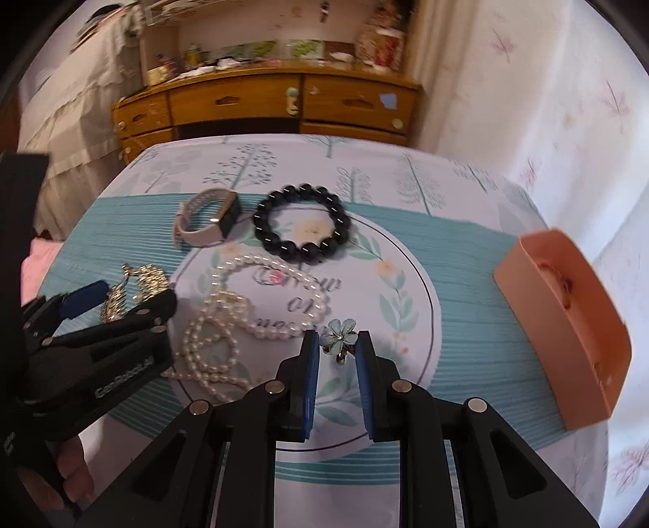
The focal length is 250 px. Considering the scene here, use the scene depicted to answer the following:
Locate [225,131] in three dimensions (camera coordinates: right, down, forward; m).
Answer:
(-0.381, -0.516, 0.737)

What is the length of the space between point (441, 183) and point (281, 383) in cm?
29.2

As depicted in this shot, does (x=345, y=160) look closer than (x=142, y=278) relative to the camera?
No

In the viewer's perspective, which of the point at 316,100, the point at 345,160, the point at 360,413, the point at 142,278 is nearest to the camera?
the point at 360,413

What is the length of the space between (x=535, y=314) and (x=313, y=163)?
273 millimetres

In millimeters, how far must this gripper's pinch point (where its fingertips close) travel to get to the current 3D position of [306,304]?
43

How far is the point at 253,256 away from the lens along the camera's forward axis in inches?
7.02

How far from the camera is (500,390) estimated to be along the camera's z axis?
13.7 centimetres

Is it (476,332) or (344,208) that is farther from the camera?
(344,208)

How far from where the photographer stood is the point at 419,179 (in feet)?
0.900

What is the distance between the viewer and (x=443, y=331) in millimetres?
161

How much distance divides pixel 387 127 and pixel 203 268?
29.44 inches

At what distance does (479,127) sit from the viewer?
374mm

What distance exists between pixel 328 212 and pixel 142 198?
0.694 feet

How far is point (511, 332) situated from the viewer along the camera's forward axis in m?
0.165

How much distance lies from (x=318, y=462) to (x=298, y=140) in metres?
0.345

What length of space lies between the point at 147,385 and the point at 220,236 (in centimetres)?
12.5

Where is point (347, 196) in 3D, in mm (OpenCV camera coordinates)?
(15, -76, 235)

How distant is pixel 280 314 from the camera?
6.19 inches

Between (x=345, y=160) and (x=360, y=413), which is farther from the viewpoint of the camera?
(x=345, y=160)

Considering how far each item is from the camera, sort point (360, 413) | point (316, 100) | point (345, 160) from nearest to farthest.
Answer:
point (360, 413)
point (345, 160)
point (316, 100)

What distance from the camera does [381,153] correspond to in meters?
0.303

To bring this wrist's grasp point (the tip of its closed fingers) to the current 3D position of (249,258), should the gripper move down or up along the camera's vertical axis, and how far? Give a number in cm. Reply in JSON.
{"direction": "up", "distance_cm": 4.9}

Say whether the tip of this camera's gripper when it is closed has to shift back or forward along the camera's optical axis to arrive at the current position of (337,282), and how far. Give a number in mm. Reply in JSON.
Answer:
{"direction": "forward", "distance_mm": 47}

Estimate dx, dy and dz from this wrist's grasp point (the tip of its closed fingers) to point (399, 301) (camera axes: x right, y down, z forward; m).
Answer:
(0.046, -0.019, 0.043)

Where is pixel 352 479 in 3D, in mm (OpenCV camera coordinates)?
(11, 108, 102)

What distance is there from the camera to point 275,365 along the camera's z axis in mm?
137
